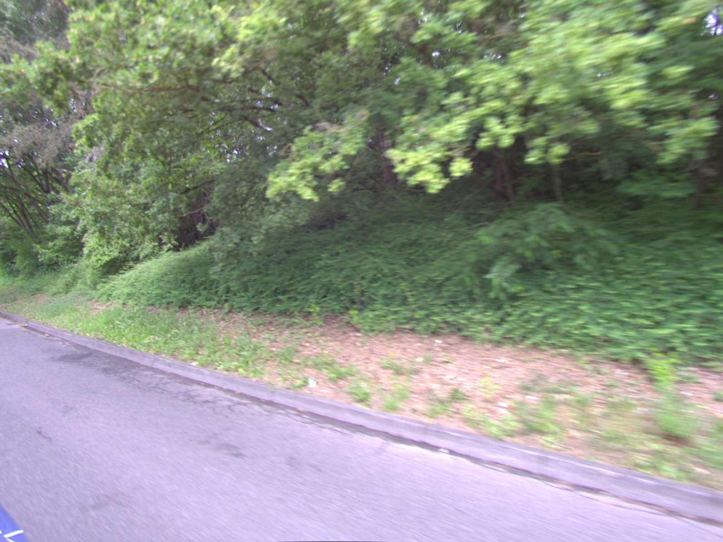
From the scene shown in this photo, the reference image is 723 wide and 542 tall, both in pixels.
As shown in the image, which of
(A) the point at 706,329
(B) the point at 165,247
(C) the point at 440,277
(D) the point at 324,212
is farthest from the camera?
(B) the point at 165,247

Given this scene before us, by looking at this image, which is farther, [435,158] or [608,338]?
[608,338]

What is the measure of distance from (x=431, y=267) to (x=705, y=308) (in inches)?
128

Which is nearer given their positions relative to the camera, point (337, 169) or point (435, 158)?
point (435, 158)

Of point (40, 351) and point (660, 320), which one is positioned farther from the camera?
point (40, 351)

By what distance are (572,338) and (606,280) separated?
876 millimetres

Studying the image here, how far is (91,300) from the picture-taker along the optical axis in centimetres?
1322

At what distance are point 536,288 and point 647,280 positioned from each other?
108 centimetres

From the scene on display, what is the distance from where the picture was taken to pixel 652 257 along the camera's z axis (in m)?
5.14

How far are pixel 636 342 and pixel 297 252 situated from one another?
6297mm

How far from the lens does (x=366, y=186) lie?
28.0 ft

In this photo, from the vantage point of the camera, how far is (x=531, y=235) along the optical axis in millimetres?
5646

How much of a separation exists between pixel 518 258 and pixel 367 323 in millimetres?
2201

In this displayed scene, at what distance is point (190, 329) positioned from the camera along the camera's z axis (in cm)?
824

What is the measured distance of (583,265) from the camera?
5.65 m

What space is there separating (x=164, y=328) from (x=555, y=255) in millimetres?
7030

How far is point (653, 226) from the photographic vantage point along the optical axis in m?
5.36

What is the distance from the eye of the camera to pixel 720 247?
482 cm

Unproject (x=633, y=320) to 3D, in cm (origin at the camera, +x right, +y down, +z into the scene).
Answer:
(275, 49, 475)

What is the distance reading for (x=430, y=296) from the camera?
6.27m

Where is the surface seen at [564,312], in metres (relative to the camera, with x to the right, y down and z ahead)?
(2.23, 0.45, 5.14)

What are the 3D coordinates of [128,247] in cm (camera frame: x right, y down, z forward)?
(-708, -68, 1327)

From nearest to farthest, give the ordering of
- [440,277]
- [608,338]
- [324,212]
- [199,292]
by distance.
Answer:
[608,338], [440,277], [199,292], [324,212]
